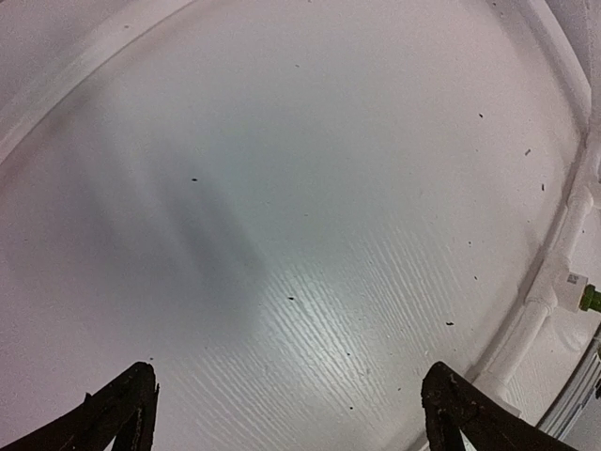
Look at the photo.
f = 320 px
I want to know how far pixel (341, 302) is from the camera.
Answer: 0.212m from the camera.
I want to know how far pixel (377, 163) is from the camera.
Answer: 0.224m from the camera.
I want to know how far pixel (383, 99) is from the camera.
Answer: 0.229m from the camera.
